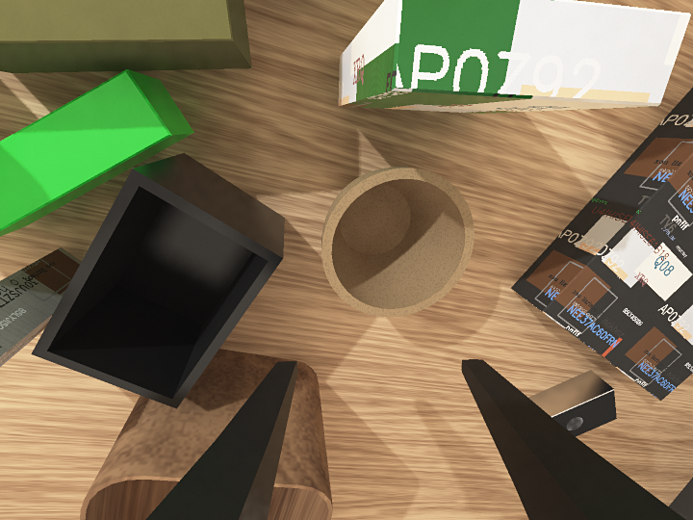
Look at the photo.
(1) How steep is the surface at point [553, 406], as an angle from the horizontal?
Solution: 90 degrees
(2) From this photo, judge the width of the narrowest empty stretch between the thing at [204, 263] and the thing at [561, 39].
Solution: 0.071 m
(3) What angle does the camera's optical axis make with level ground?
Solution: 66 degrees
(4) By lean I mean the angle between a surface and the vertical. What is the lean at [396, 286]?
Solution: 11 degrees
